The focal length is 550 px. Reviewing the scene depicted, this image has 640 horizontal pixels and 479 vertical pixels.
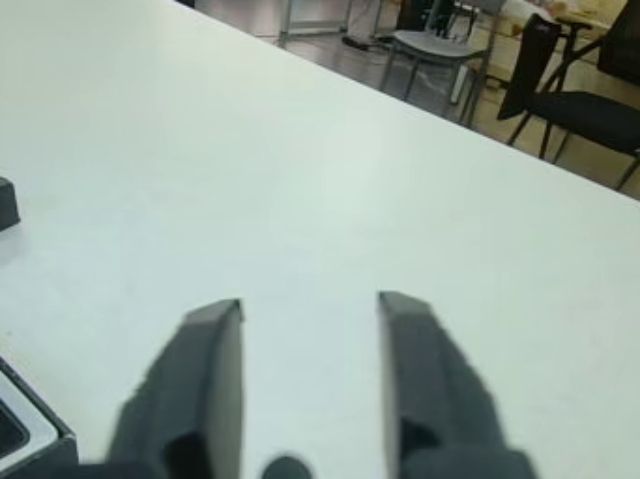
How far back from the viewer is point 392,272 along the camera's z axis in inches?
14.32

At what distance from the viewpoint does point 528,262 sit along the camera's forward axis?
1.348ft

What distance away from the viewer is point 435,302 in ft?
1.122

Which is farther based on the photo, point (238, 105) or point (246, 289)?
point (238, 105)

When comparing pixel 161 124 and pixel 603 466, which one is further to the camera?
pixel 161 124

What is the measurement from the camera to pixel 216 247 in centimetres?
34.9

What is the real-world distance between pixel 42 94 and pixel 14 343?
346 millimetres

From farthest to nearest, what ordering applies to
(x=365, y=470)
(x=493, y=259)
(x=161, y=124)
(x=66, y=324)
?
(x=161, y=124) → (x=493, y=259) → (x=66, y=324) → (x=365, y=470)

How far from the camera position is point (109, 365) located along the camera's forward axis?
24.2cm

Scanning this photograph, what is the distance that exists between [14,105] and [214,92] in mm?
198

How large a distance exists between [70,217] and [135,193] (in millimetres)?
54

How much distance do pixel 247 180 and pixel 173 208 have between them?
78 millimetres

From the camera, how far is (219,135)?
51.4cm

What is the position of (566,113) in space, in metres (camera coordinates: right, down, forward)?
(0.847, -0.426, 2.037)

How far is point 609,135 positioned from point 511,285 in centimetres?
179.8

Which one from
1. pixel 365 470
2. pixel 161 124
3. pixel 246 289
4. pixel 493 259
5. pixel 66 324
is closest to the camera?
pixel 365 470

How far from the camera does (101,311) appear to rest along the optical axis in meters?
0.274

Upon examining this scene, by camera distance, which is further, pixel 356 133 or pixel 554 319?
pixel 356 133

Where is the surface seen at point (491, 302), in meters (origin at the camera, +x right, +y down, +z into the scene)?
(0.109, 0.040, 0.354)

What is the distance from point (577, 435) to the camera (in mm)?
262

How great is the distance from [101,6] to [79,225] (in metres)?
0.622

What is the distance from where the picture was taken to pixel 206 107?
1.868 feet

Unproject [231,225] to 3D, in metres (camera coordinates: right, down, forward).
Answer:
(-0.059, -0.009, 0.376)
